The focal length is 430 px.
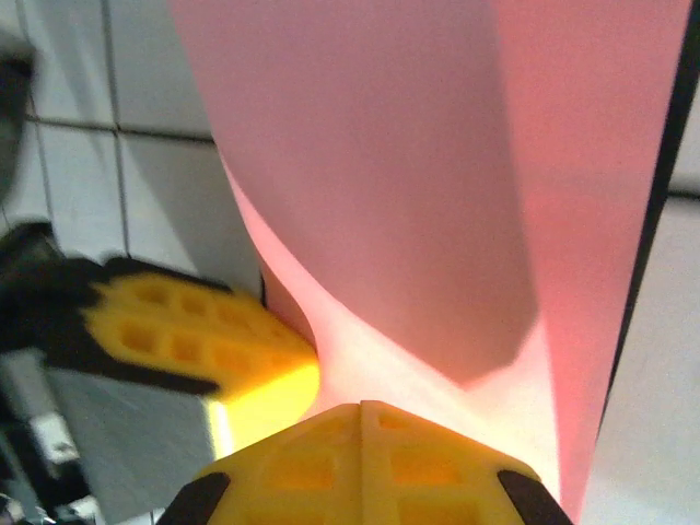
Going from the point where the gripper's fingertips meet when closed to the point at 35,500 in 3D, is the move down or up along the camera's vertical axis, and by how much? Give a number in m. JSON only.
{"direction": "down", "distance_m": 0.026}

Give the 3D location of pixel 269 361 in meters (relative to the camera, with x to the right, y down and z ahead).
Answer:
(-0.022, 0.026, 0.120)

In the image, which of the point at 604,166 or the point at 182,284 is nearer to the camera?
the point at 604,166

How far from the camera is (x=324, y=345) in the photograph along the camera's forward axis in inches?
5.21

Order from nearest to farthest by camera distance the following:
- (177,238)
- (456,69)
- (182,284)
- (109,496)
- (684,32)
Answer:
1. (684,32)
2. (456,69)
3. (109,496)
4. (182,284)
5. (177,238)

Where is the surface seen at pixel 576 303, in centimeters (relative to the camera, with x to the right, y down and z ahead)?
(4.5, 0.7, 8.4)

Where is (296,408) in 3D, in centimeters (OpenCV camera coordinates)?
(-1.6, 4.2, 13.0)

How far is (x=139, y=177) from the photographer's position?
18.4 centimetres

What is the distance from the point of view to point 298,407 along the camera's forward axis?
13.0 centimetres

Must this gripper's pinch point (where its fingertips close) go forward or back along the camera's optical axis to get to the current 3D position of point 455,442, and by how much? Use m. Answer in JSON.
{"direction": "back", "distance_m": 0.022}

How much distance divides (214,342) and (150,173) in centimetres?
9.7

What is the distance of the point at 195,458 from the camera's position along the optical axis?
108 mm

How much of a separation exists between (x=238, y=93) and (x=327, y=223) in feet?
0.171

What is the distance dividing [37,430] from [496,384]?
0.357 ft

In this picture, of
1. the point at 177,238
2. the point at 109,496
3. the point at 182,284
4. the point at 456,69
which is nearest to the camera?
the point at 456,69

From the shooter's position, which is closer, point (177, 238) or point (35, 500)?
point (35, 500)

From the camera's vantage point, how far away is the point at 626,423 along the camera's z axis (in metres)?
0.083

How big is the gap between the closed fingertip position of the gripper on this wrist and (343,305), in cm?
3.9

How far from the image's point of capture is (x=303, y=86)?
117mm

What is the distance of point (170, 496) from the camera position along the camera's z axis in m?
0.113

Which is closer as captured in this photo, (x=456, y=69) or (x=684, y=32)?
(x=684, y=32)

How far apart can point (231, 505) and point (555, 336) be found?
6.8cm

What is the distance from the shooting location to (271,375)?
11.6cm

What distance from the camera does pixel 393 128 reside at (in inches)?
4.03

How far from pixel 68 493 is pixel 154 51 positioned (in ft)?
0.486

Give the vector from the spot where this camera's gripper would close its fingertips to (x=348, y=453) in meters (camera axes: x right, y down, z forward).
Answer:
(-0.002, -0.005, -0.024)
